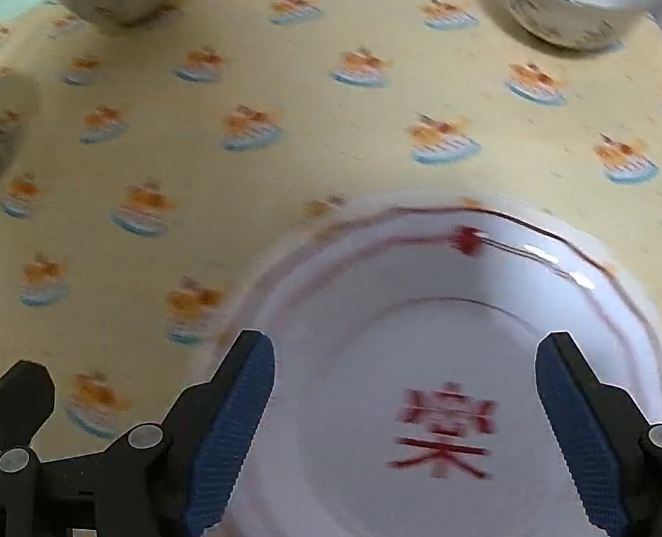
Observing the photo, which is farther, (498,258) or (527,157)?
(527,157)

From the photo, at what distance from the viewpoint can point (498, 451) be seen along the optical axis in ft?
0.601

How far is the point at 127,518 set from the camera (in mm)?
64

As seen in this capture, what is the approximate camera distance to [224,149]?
0.930ft

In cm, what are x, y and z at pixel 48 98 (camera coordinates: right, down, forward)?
(-23.7, -12.8, 32.9)

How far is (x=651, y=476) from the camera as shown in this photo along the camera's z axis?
6.4cm

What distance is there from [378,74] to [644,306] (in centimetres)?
21.3

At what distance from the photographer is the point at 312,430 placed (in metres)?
0.196

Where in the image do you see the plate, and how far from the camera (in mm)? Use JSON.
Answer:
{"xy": [447, 432], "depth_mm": 188}

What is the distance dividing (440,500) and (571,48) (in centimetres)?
30.1

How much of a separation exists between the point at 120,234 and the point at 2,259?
0.339ft

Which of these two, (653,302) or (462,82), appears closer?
(653,302)

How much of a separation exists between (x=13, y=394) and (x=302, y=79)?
0.832 feet

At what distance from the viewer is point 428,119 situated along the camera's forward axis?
0.274 m

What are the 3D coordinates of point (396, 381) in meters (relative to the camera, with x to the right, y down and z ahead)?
(0.027, 0.048, 0.200)

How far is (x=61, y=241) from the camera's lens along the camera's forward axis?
0.904ft

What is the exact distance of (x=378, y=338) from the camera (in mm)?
205

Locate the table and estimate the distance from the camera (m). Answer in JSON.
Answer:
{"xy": [329, 119], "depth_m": 0.282}
